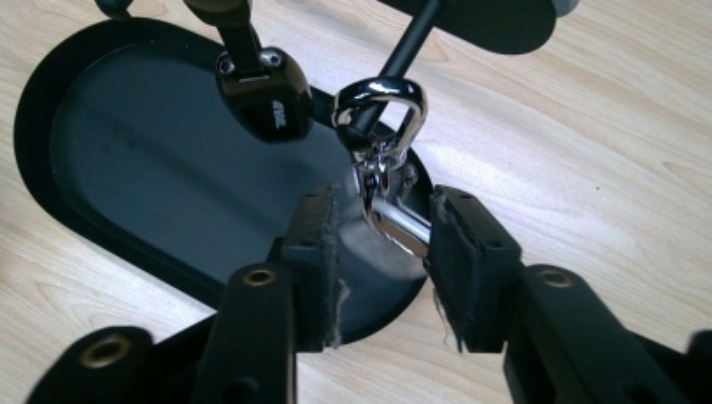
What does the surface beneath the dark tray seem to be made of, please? Light wood or wood-effect laminate
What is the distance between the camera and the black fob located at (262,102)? 16.7 centimetres.
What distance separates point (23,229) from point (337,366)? 24.5 centimetres.
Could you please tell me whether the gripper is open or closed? The gripper is open.
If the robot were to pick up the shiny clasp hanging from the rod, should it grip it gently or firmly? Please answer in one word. Firmly
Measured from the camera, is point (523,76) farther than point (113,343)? Yes.
